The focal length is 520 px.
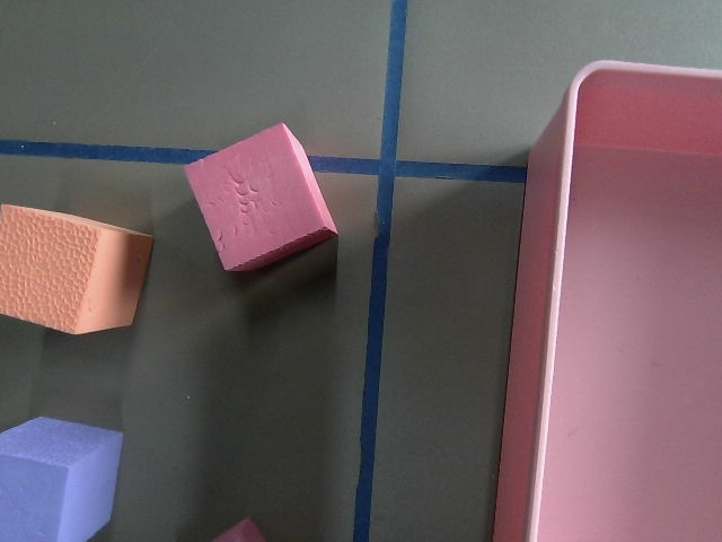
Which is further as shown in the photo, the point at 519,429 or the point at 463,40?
the point at 463,40

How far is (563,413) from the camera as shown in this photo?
324 mm

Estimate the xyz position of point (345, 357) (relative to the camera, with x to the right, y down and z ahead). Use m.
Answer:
(-0.011, 0.057, 0.336)

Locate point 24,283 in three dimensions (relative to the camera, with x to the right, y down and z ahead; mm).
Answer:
(-186, 8, 286)

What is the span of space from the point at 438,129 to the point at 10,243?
0.26 metres

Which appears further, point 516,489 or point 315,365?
point 315,365

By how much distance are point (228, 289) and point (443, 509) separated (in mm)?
197

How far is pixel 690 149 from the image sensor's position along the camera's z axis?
12.32 inches

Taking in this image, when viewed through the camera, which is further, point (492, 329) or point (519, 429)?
point (492, 329)

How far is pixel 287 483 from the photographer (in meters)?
0.34

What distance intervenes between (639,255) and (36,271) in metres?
0.35

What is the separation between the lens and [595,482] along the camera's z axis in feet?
1.06

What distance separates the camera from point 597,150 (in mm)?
323

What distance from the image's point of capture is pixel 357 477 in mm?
335

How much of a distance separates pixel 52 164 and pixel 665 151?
0.40 meters

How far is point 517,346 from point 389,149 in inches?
5.68

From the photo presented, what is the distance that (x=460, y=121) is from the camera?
13.01 inches

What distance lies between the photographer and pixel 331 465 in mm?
337

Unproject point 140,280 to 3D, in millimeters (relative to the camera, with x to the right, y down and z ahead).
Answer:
(-145, 7, 340)

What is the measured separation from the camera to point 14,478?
29.0 centimetres

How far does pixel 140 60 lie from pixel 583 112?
0.28m
